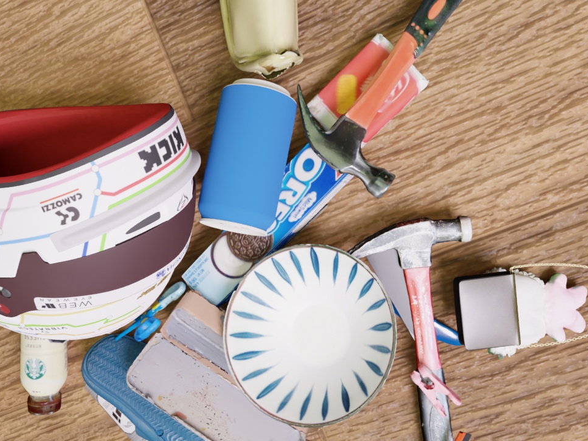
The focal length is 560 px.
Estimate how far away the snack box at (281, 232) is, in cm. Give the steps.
Opposite edges: (326, 165), (201, 295)
Actual span across the line of sight ≈ 20.3 cm
Apparent span = √((326 - 201)² + (295 - 165)²) = 180 px
Depth = focal length · actual span / apparent span = 560 · 20.3 / 180 = 63.2 cm
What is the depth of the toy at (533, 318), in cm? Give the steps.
Opposite edges: (489, 352), (586, 288)
Actual span across the line of sight ≈ 12.2 cm
Apparent span = √((586 - 489)² + (352 - 288)²) = 116 px
Depth = focal length · actual span / apparent span = 560 · 12.2 / 116 = 58.9 cm
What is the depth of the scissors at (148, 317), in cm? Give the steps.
Opposite edges: (117, 340), (180, 281)
Actual span across the line of sight ≈ 10.0 cm
Apparent span = √((180 - 117)² + (340 - 281)²) = 86 px
Depth = focal length · actual span / apparent span = 560 · 10.0 / 86 = 65.1 cm
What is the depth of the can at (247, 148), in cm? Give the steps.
Opposite edges: (262, 80), (232, 232)
Actual span across the line of sight ≈ 15.8 cm
Apparent span = √((262 - 232)² + (232 - 80)²) = 155 px
Depth = focal length · actual span / apparent span = 560 · 15.8 / 155 = 57.1 cm
